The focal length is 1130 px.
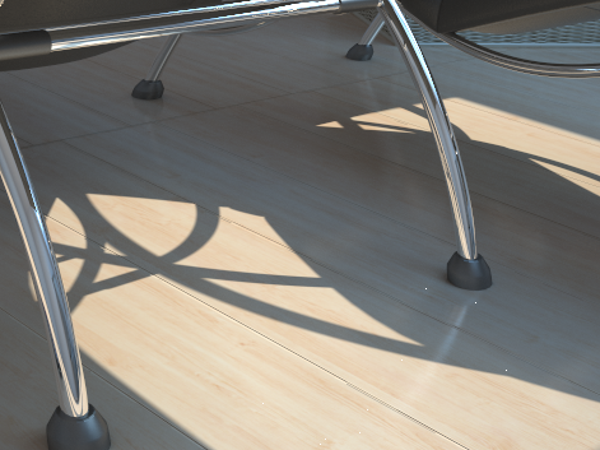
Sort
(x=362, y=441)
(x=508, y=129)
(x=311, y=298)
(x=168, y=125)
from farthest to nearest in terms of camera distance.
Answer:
(x=508, y=129) → (x=168, y=125) → (x=311, y=298) → (x=362, y=441)

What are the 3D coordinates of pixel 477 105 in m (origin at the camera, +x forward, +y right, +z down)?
(2.85, 0.45, -0.30)

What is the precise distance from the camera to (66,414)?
4.32 feet

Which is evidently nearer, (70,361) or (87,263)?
(70,361)

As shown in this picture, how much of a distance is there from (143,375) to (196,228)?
1.68 ft

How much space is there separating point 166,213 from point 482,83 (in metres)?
1.31

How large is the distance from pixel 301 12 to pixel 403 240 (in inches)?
19.1

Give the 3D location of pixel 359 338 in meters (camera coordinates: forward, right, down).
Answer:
(1.64, 0.09, 0.16)

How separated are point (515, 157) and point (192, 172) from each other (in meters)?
0.73

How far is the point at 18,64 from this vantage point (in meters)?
1.87

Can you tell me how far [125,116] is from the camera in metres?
2.54

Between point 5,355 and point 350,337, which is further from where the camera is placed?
point 350,337

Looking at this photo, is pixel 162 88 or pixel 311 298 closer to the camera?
pixel 311 298

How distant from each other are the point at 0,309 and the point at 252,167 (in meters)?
0.77

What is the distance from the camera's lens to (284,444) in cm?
137

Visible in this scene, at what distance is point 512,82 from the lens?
3.09m

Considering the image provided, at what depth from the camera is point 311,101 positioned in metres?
2.77

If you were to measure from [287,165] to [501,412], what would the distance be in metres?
0.96

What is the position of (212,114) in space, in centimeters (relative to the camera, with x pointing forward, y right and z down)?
(261, -20, -26)

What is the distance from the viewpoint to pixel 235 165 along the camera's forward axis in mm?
2294

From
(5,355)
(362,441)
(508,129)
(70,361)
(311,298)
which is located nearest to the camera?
(70,361)

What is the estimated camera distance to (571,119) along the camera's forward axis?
9.16ft

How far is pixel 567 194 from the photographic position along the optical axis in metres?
2.28
